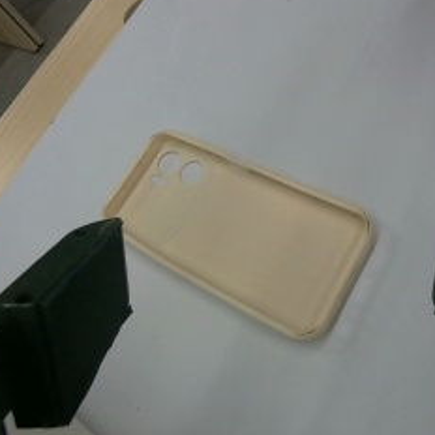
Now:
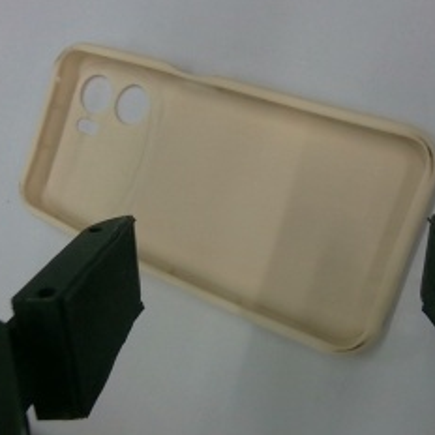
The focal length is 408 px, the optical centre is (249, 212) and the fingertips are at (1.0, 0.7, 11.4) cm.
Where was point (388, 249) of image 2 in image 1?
[337, 280]
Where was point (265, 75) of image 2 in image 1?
[280, 168]
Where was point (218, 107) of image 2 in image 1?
[247, 182]
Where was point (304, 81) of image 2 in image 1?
[302, 175]
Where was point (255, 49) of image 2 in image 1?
[277, 153]
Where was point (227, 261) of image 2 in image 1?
[235, 273]
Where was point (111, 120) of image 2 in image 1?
[175, 180]
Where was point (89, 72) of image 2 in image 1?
[168, 148]
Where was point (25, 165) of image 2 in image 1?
[109, 197]
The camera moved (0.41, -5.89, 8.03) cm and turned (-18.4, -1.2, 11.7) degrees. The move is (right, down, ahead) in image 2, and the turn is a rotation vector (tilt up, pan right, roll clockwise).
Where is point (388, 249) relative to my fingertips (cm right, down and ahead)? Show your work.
Same point in image 1: (337, 280)
Lens distortion: small
Corrected for the turn = (337, 280) rotated by (18.4, 1.2, -11.7) degrees = (345, 128)
Parallax in y = 128 - 249 = -121 px
Pixels from centre = 128 - 212 = -84 px
Depth = (focal length * move down - pixels from centre * move ahead) / parallax = (408 * (-5.89) - (-84) * 8.03) / (-121) = (-2403.12 - (-674.52)) / (-121) = -1728.6 / (-121) = 14.3 cm
Right of the camera = (x - centre x) * depth / focal length = (388 - 249) * 14.3 / 408 = 4.9 cm
Down from the camera = (y - centre y) * depth / focal length = (249 - 212) * 14.3 / 408 = 1.3 cm
Offset = (right, down, depth) - fingertips = (4.9, 1.3, 14.3) - (1.0, 0.7, 11.4) = (3.9, 0.6, 2.9) cm
Would the fingertips close on that exact spot? no
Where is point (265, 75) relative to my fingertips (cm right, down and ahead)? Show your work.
Same point in image 1: (280, 168)
Lens distortion: small
Corrected for the turn = (280, 168) rotated by (18.4, 1.2, -11.7) degrees = (267, 19)
Parallax in y = 19 - 75 = -56 px
Pixels from centre = 19 - 212 = -193 px
Depth = (focal length * move down - pixels from centre * move ahead) / parallax = (408 * (-5.89) - (-193) * 8.03) / (-56) = (-2403.12 - (-1549.79)) / (-56) = -853.33 / (-56) = 15.2 cm
Right of the camera = (x - centre x) * depth / focal length = (265 - 249) * 15.2 / 408 = 0.6 cm
Down from the camera = (y - centre y) * depth / focal length = (75 - 212) * 15.2 / 408 = -5.1 cm
Offset = (right, down, depth) - fingertips = (0.6, -5.1, 15.2) - (1.0, 0.7, 11.4) = (-0.4, -5.8, 3.8) cm
Would the fingertips close on that exact spot? no
